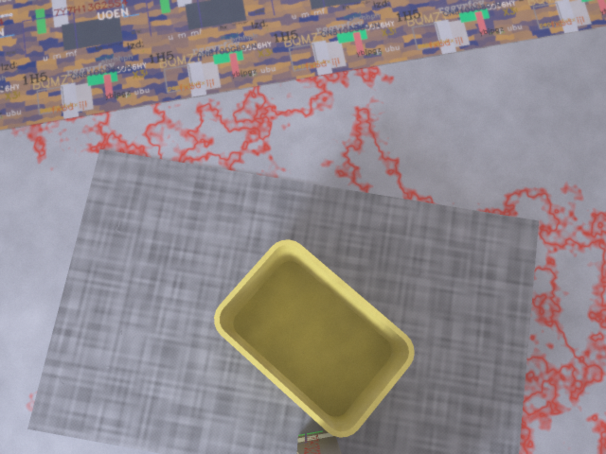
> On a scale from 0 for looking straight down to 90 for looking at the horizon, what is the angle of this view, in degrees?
approximately 12 degrees
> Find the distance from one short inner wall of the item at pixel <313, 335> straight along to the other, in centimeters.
approximately 10.8 cm
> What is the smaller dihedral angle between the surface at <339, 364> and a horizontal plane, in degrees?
approximately 0 degrees
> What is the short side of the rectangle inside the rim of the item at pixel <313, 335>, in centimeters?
approximately 7.0 cm
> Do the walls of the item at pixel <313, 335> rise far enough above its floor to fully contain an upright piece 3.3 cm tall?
yes
